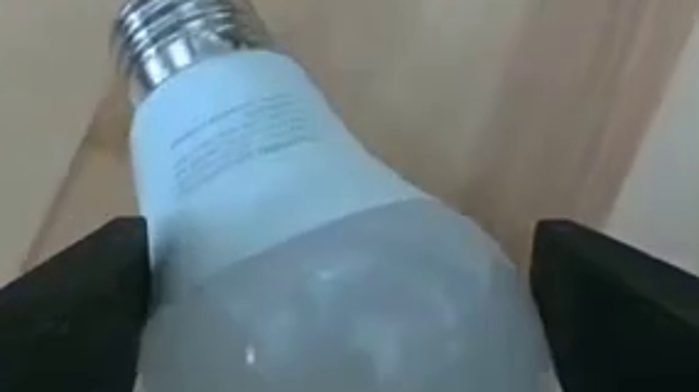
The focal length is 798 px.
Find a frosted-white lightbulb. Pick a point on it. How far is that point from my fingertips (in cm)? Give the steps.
Where the fingertips would meet: pixel (346, 254), depth: about 11.0 cm
Frosted-white lightbulb: pixel (324, 317), depth: about 8.9 cm
Ahead = object depth - fingertip depth = 8.9 - 11.0 = -2.1 cm
Right of the fingertips: about -0.4 cm
Down from the fingertips: about 0.3 cm
Straight-line distance = sqrt(ahead^2 + right^2 + down^2) = sqrt((-2.1)^2 + (-0.4)^2 + 0.3^2) = 2.2 cm
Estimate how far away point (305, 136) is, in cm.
10.5
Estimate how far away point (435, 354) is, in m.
0.088
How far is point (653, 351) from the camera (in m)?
0.078
